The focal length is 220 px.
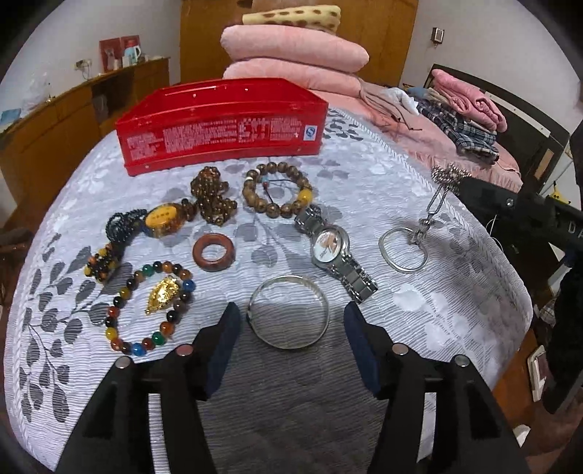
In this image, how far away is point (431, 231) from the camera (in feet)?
0.64

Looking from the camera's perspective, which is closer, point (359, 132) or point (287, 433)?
point (287, 433)

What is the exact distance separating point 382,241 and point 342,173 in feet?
0.34

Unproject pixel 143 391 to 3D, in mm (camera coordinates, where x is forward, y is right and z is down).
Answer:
(52, -51, 49)

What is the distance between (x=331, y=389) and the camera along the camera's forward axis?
0.330 feet

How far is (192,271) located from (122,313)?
59mm

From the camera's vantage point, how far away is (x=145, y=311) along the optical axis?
113 millimetres

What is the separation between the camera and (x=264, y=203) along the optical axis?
0.583 ft

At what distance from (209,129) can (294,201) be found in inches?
4.77

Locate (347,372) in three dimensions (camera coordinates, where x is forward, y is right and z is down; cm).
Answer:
(10.8, 3.1, 6.8)

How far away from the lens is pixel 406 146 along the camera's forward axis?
2.605ft

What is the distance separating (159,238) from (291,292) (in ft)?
0.36

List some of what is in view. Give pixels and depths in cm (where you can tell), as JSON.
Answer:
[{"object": "red tin box", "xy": [221, 124], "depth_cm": 20.1}, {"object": "brown ring", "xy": [214, 252]}, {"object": "multicoloured bead bracelet", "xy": [146, 310]}, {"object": "silver watch", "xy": [333, 252], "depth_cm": 14.7}, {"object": "silver bangle", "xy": [289, 315]}]

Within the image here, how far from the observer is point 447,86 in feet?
2.39

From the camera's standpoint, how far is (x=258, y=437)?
0.262ft

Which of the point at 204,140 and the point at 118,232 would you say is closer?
the point at 118,232

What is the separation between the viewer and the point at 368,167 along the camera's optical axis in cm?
26.3

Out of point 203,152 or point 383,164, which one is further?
point 383,164
